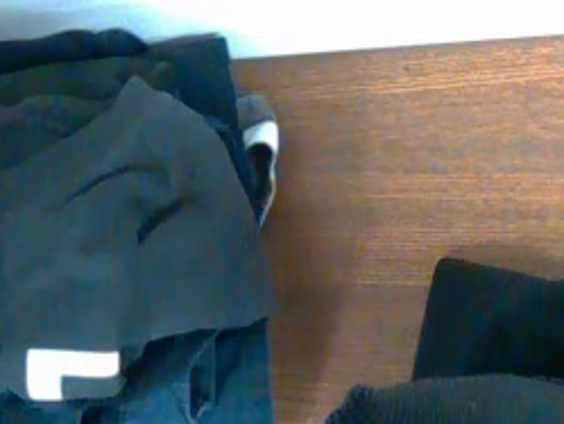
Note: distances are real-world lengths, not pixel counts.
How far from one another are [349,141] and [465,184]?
0.250 feet

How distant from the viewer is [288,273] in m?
0.436

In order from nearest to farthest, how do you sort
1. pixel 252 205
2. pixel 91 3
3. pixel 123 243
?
pixel 123 243 → pixel 252 205 → pixel 91 3

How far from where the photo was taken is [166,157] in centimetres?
37.2

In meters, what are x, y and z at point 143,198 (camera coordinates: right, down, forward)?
(-0.066, -0.006, 0.364)

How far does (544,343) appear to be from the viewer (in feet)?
1.161

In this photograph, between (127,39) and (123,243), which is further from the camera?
(127,39)

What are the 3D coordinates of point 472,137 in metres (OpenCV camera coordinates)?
(0.111, -0.043, 0.424)

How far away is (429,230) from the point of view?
0.415 metres

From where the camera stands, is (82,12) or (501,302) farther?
(82,12)

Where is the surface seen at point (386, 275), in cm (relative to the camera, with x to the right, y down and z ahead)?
(6.0, 3.6, 41.6)

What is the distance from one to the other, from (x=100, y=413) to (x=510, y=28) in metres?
0.308

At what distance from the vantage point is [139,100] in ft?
1.248

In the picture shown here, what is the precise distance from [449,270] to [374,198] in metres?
0.066

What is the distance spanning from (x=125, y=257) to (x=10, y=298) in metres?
0.055

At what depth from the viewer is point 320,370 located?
411 mm

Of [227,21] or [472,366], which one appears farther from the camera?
[227,21]

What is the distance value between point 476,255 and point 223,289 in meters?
0.142

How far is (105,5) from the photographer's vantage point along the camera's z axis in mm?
446

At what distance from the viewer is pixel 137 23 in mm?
462

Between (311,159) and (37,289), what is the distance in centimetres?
18.1

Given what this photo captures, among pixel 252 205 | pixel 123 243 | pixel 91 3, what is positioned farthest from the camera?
pixel 91 3

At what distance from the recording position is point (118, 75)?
1.363ft
